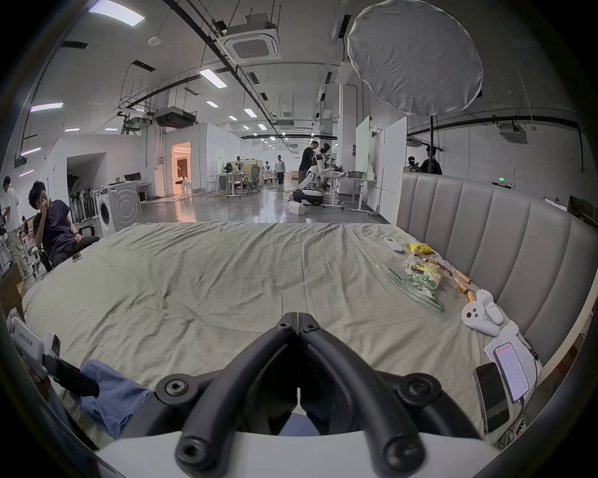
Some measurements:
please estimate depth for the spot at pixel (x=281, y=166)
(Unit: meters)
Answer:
6.61
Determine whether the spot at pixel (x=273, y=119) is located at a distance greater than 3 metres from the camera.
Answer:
yep
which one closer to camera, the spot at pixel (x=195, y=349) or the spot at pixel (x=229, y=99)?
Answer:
spot at pixel (x=195, y=349)
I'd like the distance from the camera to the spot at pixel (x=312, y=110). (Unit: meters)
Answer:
6.39
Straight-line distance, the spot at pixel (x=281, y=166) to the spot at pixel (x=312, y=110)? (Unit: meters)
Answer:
3.01
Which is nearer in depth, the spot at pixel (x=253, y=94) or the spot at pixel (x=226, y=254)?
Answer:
spot at pixel (x=226, y=254)
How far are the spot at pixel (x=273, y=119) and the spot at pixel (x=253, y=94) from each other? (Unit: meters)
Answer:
1.56
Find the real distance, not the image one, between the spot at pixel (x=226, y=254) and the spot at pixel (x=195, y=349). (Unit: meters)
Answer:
0.41
